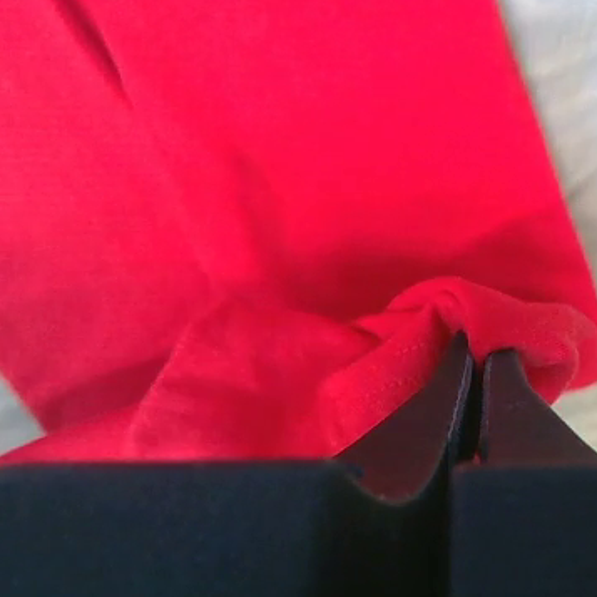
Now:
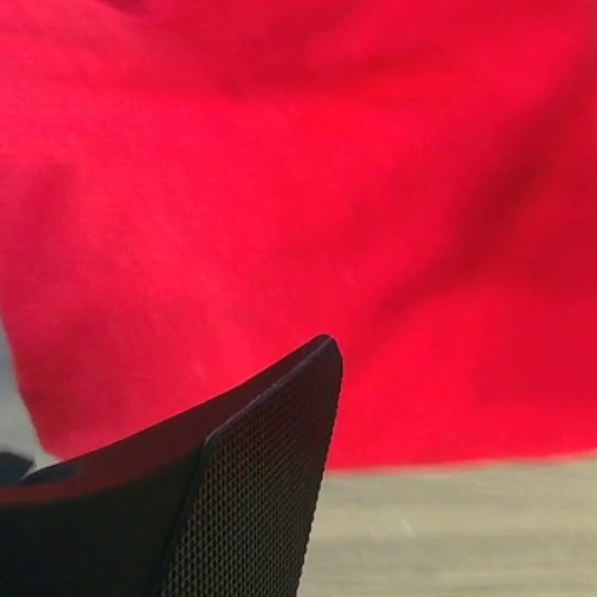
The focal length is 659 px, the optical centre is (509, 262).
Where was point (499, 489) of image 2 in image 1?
hidden
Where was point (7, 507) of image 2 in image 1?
on the gripper
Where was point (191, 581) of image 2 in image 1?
on the gripper
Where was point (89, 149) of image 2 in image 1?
out of view
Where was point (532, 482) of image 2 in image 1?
hidden
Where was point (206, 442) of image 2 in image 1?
on the gripper
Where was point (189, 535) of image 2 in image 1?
on the gripper
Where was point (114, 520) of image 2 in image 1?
on the gripper
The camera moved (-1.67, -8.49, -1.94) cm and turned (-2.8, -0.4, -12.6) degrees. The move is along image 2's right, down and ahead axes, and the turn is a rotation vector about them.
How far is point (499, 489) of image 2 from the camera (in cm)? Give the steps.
Same point in image 1: hidden, so can't triangulate
Depth ≈ 25.7 cm
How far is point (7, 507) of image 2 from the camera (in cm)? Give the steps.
Same point in image 1: it moves with the camera, so can't triangulate
Depth ≈ 5.3 cm
